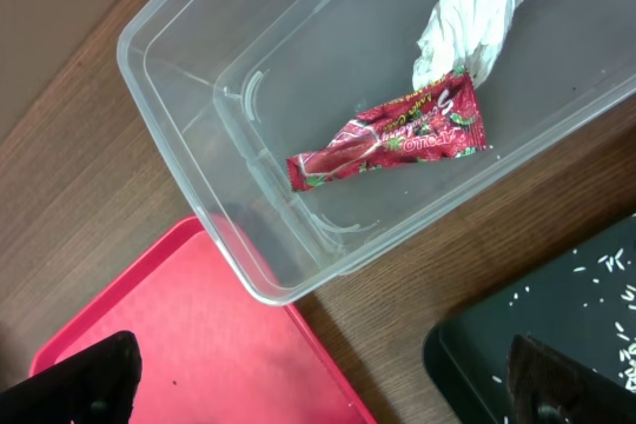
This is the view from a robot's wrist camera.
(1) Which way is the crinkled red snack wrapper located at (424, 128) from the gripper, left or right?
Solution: right
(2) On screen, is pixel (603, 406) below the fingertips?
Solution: Yes.
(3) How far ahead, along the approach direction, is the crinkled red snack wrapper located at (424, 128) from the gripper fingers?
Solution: 18.2 cm ahead.
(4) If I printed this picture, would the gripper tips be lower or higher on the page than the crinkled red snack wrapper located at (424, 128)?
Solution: In the picture, the gripper tips appear lower than the crinkled red snack wrapper located at (424, 128).
